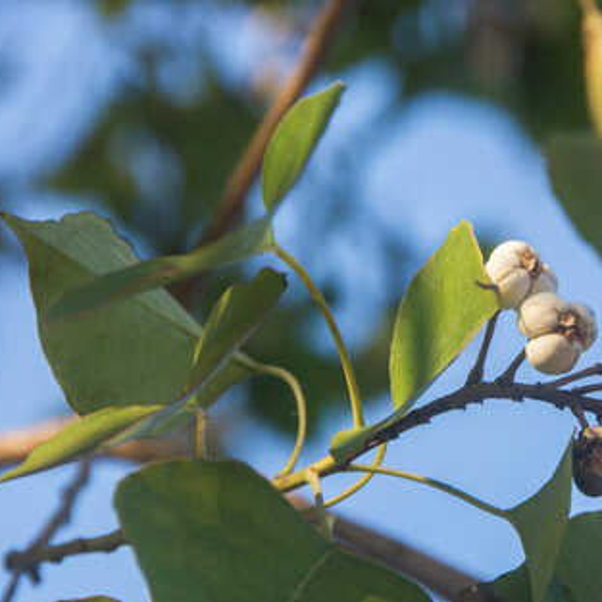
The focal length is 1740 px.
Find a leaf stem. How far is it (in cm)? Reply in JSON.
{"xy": [431, 485], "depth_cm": 21.0}
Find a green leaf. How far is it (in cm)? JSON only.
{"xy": [112, 331], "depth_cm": 23.3}
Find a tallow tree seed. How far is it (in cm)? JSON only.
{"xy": [512, 272], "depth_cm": 21.1}
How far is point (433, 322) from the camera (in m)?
0.207
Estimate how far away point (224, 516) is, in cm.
19.2
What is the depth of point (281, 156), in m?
0.208
